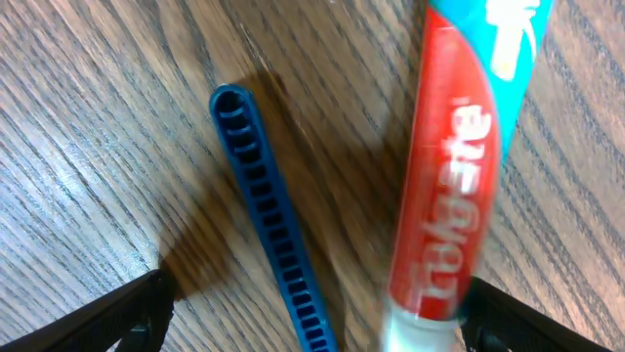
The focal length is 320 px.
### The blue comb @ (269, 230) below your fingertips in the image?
no

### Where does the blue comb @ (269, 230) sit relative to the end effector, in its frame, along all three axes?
left: 1.1 cm; up: 2.3 cm; back: 0.2 cm

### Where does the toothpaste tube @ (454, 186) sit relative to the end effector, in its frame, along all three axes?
right: 3.5 cm; up: 3.6 cm; back: 0.2 cm

